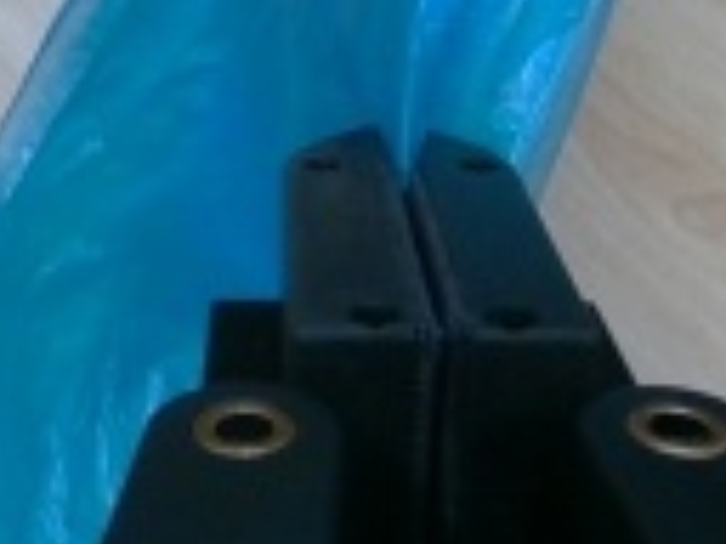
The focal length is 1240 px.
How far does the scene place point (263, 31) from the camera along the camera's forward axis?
16.2cm

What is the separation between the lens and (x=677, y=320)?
0.27 metres

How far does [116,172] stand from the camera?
0.16 meters

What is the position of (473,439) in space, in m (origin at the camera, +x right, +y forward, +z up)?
(0.007, 0.082, -0.011)

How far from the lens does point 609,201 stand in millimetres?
280

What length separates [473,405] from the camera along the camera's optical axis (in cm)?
8.1

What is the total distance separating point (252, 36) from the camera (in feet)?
0.53

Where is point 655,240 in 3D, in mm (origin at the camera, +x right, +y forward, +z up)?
(64, 278, 7)

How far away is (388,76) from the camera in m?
0.13

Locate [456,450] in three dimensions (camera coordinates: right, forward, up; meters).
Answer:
(0.006, 0.082, -0.011)

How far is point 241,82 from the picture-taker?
0.16m

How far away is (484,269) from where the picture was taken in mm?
90
